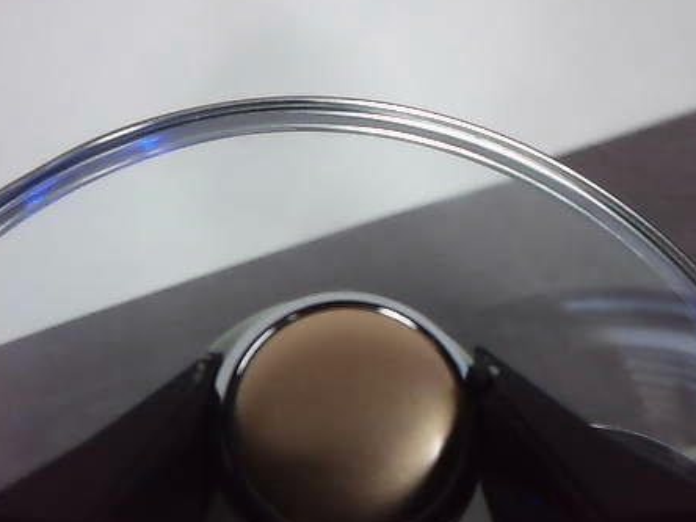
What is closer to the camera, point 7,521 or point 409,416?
point 7,521

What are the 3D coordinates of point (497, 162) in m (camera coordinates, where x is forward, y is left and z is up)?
(0.178, -0.038, 0.025)

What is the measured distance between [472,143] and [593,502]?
4.40 inches

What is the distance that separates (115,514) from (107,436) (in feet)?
0.053

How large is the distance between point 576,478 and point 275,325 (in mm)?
49

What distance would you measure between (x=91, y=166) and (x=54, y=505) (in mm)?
108

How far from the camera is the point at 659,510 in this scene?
0.253ft

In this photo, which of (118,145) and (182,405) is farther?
(118,145)

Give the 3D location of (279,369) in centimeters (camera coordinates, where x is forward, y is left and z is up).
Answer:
(10.8, 1.0, -1.6)

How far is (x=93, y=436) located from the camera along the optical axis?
0.323 ft

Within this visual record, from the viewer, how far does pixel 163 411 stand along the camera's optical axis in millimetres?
106

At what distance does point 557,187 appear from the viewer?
0.572 ft

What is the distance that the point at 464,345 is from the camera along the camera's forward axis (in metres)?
0.247

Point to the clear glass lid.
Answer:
[304,112]

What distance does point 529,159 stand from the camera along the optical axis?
175 millimetres

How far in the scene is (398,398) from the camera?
107 millimetres

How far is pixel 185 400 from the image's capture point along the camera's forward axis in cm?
11.0
